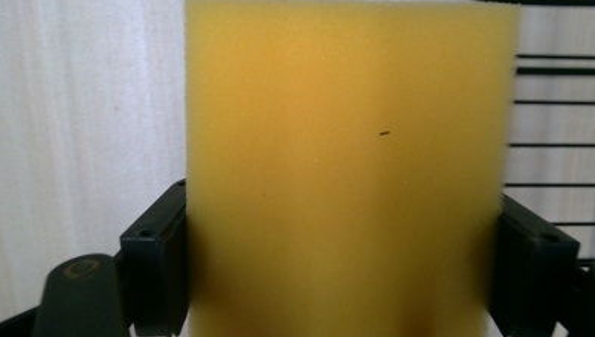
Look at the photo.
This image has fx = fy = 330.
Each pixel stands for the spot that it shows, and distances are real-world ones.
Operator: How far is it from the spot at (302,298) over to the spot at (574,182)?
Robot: About 0.192 metres.
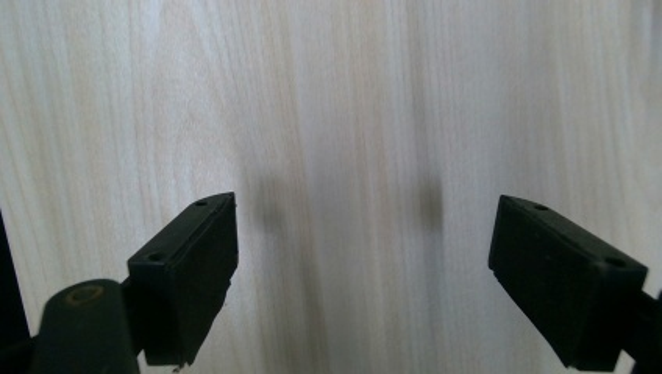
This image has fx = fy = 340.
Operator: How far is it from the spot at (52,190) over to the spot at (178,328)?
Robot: About 0.091 metres.
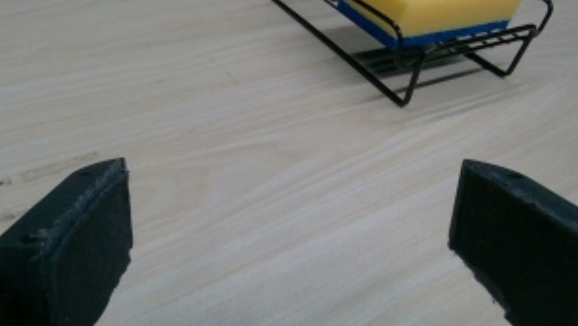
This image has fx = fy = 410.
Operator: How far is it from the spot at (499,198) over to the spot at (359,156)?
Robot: About 0.168 metres.
